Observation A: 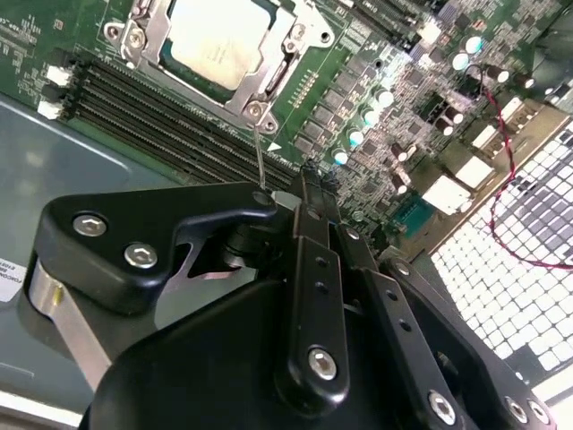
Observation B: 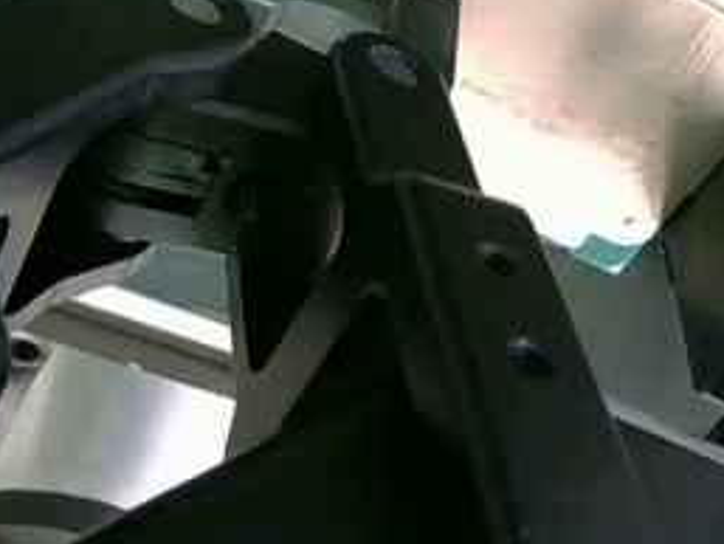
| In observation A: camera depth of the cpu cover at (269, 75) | 18.7 centimeters. |
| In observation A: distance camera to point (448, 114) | 19.9 centimeters. |
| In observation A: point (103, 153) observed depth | 20.9 centimeters. |
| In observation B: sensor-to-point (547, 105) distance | 14.2 centimeters. |
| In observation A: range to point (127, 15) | 17.8 centimeters. |
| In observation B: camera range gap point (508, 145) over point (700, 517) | 6.4 centimeters. |
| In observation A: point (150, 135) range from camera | 20.8 centimeters. |
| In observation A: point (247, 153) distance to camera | 21.5 centimeters. |
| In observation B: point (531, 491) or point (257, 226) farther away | Point (257, 226). |
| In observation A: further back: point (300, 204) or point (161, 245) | Point (300, 204). |
